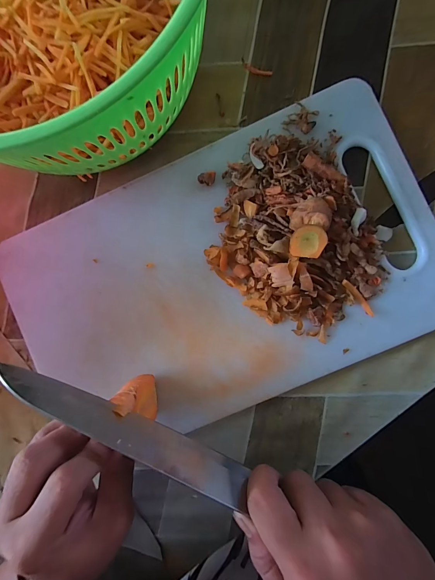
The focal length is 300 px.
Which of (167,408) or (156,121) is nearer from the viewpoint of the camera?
(156,121)

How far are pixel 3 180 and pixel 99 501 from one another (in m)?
0.26

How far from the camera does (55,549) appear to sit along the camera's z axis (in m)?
0.15

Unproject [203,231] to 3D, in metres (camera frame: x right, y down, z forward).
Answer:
(-0.011, -0.046, 0.234)

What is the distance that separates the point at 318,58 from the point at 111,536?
1.193 feet

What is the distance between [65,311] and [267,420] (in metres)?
0.18

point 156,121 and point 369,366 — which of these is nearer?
point 156,121

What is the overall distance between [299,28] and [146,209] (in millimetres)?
191

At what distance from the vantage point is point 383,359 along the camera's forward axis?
228mm

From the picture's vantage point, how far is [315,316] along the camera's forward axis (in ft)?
0.72

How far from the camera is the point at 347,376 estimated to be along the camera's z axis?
0.23 meters

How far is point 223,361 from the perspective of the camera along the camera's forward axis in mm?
233

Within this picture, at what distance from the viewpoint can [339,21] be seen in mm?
236

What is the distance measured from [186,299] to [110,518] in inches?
5.73

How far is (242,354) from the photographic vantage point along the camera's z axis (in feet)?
0.76

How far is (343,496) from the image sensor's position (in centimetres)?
17.7

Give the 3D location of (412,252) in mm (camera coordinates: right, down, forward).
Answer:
(150, -29, 228)

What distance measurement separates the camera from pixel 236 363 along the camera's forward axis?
0.760ft

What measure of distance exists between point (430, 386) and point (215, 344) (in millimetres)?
169

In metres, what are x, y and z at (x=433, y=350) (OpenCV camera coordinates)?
(0.166, 0.047, 0.227)
